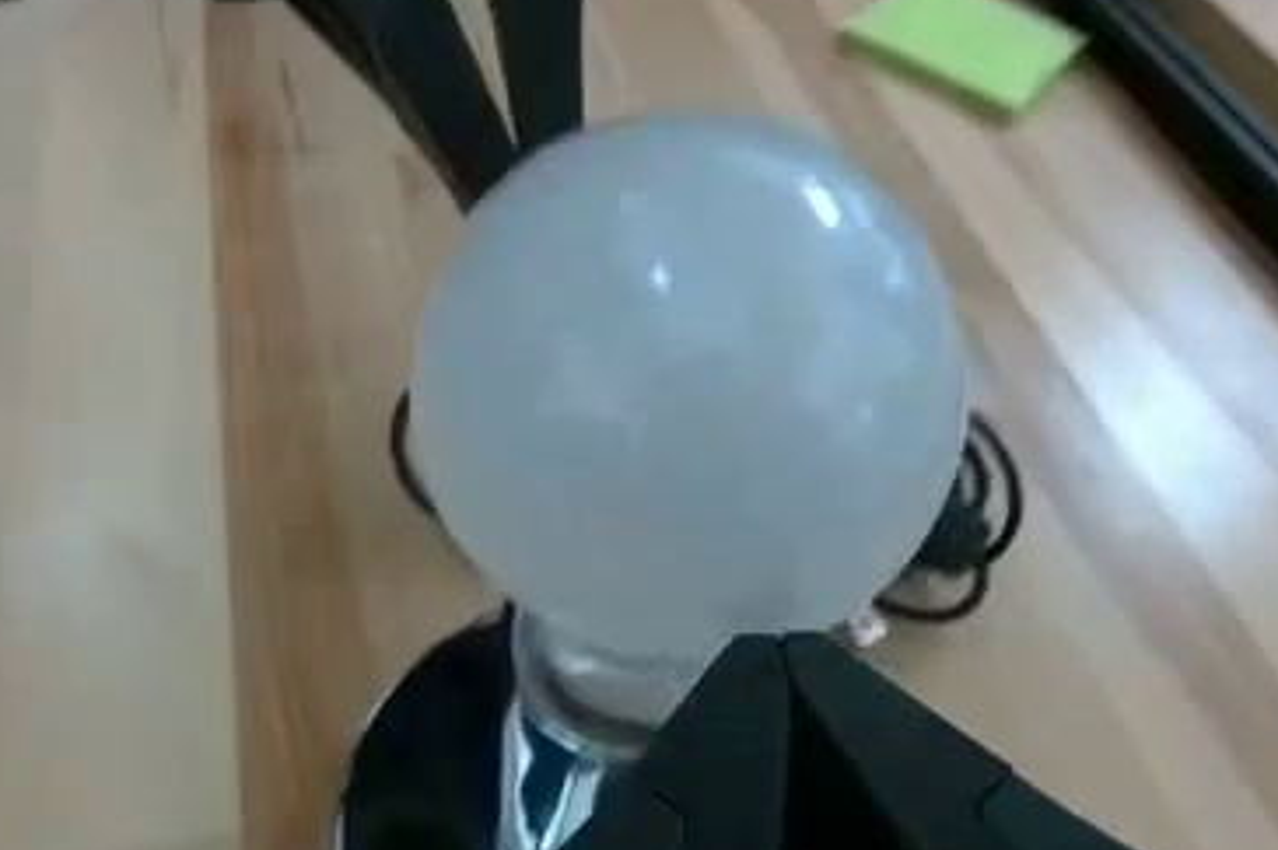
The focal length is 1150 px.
Prompt: If this photo were printed on thin paper and held up to a light, would the bulb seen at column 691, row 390 look to the left or right of the green sticky note when seen from the back?
Response: right

Prompt: Seen from the camera, does reaching the green sticky note from its left put the hand between the bulb and the green sticky note?
Response: yes

